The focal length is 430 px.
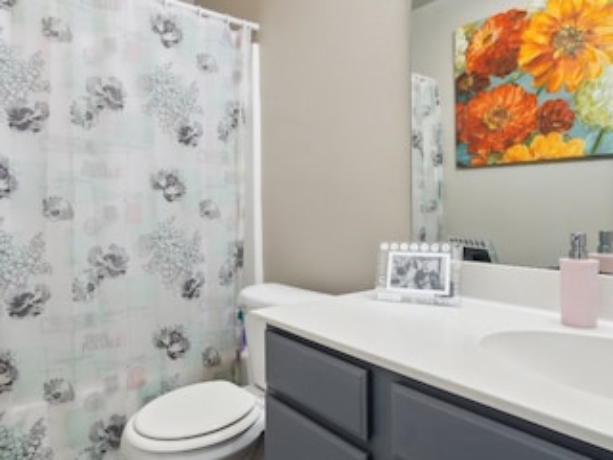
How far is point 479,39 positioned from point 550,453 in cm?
105

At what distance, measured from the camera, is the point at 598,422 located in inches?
21.9

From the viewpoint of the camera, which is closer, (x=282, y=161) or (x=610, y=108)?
(x=610, y=108)

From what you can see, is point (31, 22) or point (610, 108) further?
point (31, 22)

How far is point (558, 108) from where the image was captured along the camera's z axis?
1061 mm

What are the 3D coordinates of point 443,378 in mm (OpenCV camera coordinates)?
(215, 232, 702)

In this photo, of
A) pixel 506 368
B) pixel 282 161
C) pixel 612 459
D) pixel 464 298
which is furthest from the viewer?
pixel 282 161

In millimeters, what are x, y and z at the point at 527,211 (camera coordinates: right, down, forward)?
(572, -53, 1132)

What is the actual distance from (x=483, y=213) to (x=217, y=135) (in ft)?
3.86

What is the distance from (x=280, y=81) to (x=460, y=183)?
3.22ft

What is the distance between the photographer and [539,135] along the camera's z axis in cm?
110

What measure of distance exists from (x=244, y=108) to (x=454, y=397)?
62.9 inches

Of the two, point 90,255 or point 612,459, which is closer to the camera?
point 612,459

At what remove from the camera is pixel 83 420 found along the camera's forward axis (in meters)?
1.59

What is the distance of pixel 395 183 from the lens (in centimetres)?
141

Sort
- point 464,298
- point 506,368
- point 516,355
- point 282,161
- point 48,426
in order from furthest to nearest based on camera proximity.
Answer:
point 282,161 > point 48,426 > point 464,298 > point 516,355 > point 506,368

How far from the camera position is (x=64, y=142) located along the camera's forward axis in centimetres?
151

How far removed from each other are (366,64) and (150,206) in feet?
3.27

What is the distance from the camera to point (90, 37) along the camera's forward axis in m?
1.55

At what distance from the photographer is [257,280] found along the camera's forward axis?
6.81ft

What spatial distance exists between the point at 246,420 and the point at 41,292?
85 cm

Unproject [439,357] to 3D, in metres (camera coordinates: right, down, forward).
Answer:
(0.24, 0.22, 0.79)

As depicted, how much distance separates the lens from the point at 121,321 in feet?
5.46
